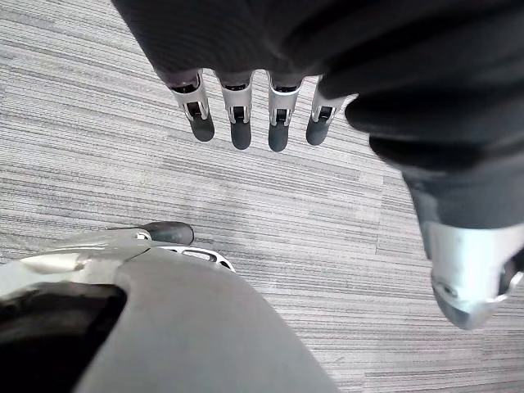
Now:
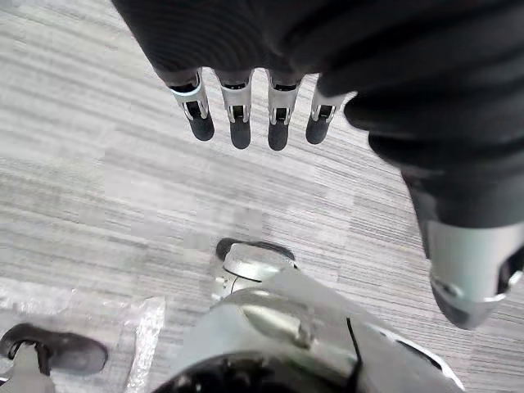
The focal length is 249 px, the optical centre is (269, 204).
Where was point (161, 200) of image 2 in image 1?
[219, 200]
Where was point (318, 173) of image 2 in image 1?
[350, 158]
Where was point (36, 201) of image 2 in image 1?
[109, 214]
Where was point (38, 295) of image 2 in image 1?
hidden
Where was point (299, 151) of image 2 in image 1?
[332, 139]
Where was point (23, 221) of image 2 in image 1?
[100, 234]
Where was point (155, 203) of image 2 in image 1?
[213, 203]
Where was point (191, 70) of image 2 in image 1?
on the gripper
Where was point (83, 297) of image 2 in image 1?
hidden
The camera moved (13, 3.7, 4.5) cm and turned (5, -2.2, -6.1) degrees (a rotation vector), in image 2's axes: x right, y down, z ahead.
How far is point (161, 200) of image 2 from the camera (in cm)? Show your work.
Same point in image 1: (219, 200)
Lens distortion: small
With the camera's turn undone = (219, 200) rotated by (-5, 2.2, 6.1) degrees = (228, 217)
Parallax in x = 228 - 161 = 67 px
Pixels from centre = 228 - 269 = -41 px
Depth = (focal length · move right - pixels from centre · move ahead) / parallax = (249 · 13 - (-41) · 4.5) / 67 = (3237 - (-184.5)) / 67 = 3421.5 / 67 = 51.1 cm
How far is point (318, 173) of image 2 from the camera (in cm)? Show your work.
Same point in image 1: (350, 158)
Lens distortion: small
With the camera's turn undone = (350, 158) rotated by (-5, 2.2, 6.1) degrees = (363, 189)
Parallax in x = 363 - 318 = 45 px
Pixels from centre = 363 - 269 = 94 px
Depth = (focal length · move right - pixels from centre · move ahead) / parallax = (249 · 13 - 94 · 4.5) / 45 = (3237 - 423) / 45 = 2814 / 45 = 62.5 cm
